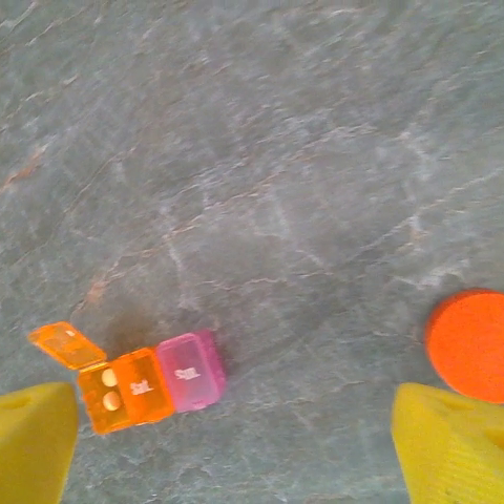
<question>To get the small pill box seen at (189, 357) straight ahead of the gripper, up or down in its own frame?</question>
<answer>Down.</answer>
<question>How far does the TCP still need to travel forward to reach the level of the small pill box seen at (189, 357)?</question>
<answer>About 4 inches.</answer>
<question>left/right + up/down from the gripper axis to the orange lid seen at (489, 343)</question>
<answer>5 inches right, 2 inches down.</answer>
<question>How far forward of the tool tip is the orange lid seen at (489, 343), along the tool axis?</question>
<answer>About 3 inches.</answer>
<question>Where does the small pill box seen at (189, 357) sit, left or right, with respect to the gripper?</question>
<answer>Left.</answer>
